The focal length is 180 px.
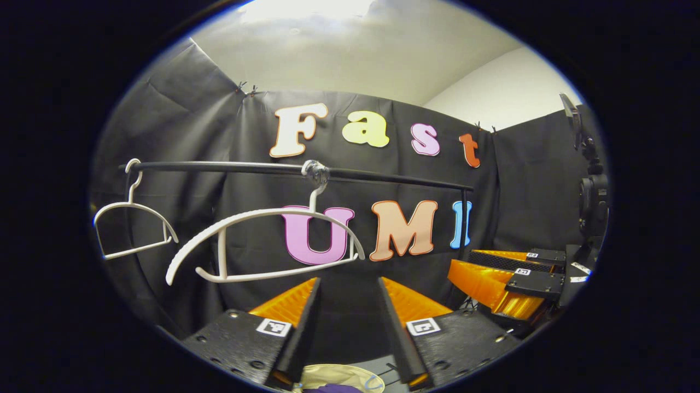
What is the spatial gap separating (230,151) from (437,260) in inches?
43.84

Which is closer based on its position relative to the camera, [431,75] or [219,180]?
[219,180]

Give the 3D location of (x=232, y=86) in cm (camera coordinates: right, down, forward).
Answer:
(-67.5, -73.2, 61.7)

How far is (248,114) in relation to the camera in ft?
2.216

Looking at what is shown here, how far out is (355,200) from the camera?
0.634 m

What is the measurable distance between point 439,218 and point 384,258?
0.330 m

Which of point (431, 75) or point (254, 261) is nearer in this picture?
point (254, 261)

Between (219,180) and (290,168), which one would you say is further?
(219,180)

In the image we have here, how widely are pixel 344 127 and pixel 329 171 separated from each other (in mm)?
514

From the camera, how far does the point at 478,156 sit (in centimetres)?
83.7

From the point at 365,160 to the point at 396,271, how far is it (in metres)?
0.527

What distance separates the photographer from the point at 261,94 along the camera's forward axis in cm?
70.0

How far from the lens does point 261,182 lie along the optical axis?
62.0cm

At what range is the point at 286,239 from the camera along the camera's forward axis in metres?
0.599

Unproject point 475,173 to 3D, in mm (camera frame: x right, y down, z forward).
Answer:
(717, -164, 810)

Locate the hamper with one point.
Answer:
(323, 375)

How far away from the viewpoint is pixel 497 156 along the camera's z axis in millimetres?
804

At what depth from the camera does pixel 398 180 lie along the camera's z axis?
0.345 metres
